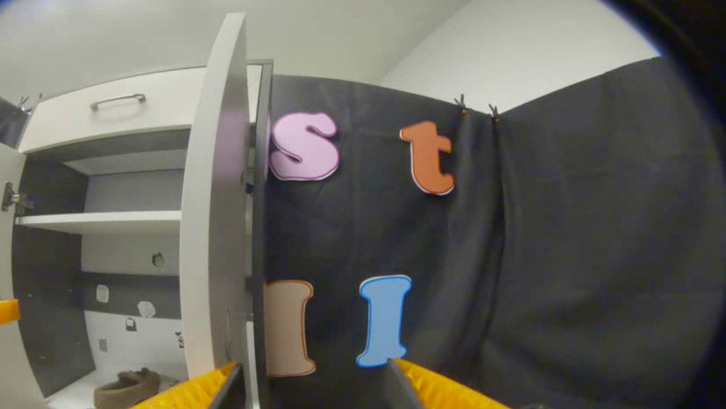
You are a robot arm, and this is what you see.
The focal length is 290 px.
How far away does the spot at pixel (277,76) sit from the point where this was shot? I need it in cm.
78.4 centimeters
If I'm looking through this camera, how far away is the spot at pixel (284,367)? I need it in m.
0.605 meters
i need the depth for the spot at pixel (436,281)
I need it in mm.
776 millimeters
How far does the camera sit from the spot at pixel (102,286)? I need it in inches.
18.3 inches
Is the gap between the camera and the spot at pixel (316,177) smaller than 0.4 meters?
no
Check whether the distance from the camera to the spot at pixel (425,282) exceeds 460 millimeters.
yes
